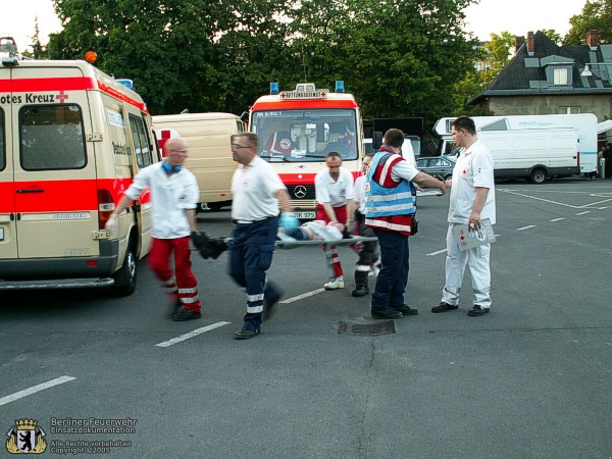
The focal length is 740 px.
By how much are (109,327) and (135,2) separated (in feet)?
108

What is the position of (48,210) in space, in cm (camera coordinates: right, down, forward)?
(-266, -19, 762)

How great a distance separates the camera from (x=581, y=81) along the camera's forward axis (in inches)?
2112

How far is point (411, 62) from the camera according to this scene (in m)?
41.4

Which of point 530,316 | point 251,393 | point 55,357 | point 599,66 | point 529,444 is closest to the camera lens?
point 529,444

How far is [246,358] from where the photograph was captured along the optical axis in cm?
606

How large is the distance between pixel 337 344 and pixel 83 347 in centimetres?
225

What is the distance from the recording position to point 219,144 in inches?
726

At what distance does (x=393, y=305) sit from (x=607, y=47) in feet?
180

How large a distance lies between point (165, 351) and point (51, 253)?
2088 millimetres

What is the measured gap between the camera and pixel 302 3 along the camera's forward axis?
42.5 metres

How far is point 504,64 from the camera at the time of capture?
2741 inches

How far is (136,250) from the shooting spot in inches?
360

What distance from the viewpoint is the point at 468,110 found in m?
56.3

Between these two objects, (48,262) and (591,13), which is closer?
(48,262)

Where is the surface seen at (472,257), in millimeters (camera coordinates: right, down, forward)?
(1707, 287, 7551)

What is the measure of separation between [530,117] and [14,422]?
3493 centimetres

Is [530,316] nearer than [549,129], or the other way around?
[530,316]

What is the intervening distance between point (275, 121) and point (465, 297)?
21.5ft

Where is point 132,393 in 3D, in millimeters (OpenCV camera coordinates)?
(-1223, 1151, 5188)

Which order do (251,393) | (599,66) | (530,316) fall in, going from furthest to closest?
(599,66) → (530,316) → (251,393)

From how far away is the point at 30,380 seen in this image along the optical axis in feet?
18.1

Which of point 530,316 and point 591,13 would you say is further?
point 591,13
